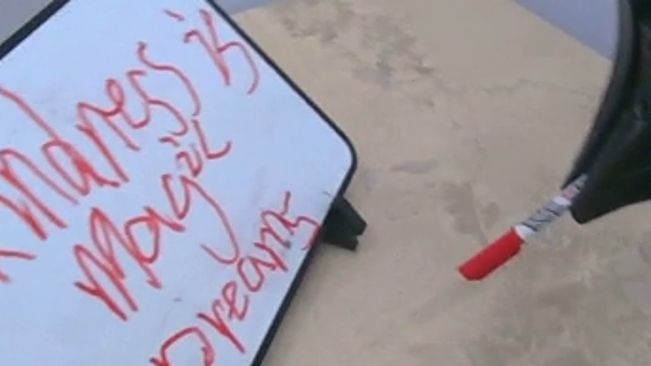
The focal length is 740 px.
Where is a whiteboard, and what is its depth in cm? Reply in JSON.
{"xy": [109, 200], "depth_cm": 39.0}
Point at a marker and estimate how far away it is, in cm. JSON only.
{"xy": [509, 245], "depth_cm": 41.0}
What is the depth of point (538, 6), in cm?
82.7
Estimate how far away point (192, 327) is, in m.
0.399
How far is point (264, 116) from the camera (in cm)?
49.1
